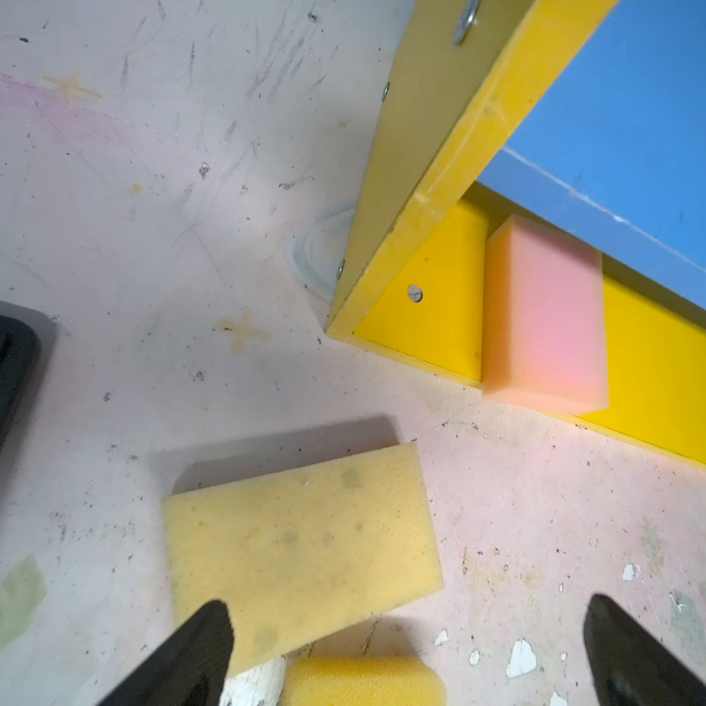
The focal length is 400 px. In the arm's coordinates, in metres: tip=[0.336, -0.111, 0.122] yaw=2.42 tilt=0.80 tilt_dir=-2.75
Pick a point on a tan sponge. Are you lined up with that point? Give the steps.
Tan sponge: at (300, 537)
Where the gripper would land if lowered straight down: (314, 558)
Offset right in the picture: about -0.007 m
Offset up in the picture: about 0.008 m
Picture right, in the arm's axes = (cos(yaw), sin(yaw)) = (cos(2.42), sin(2.42)) = (-0.751, 0.661)
Picture up, in the arm's axes = (-sin(yaw), cos(yaw)) = (-0.661, -0.751)
Move = offset right * picture right + offset up * picture up = -0.007 * (-0.751, 0.661) + 0.008 * (-0.661, -0.751) = (0.000, -0.011) m
New position = tip + move = (0.336, -0.111) + (0.000, -0.011) = (0.336, -0.122) m
Distance to move = sqrt(0.000^2 + (-0.011)^2) = 0.011 m
Lined up (within 0.02 m)? 0.011 < 0.02, so yes
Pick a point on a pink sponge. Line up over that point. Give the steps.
Pink sponge: at (544, 318)
Where the gripper would land if lowered straight down: (314, 558)
Offset right in the picture: about 0.119 m
Offset up in the picture: about 0.113 m
Picture right, in the arm's axes = (cos(yaw), sin(yaw)) = (cos(2.42), sin(2.42)) = (-0.751, 0.661)
Picture up, in the arm's axes = (-sin(yaw), cos(yaw)) = (-0.661, -0.751)
Move = offset right * picture right + offset up * picture up = 0.119 * (-0.751, 0.661) + 0.113 * (-0.661, -0.751) = (-0.164, -0.006) m
New position = tip + move = (0.336, -0.111) + (-0.164, -0.006) = (0.172, -0.117) m
Distance to move = sqrt((-0.164)^2 + (-0.006)^2) = 0.164 m
Already lined up (within 0.02 m)? 0.164 >= 0.02, so no
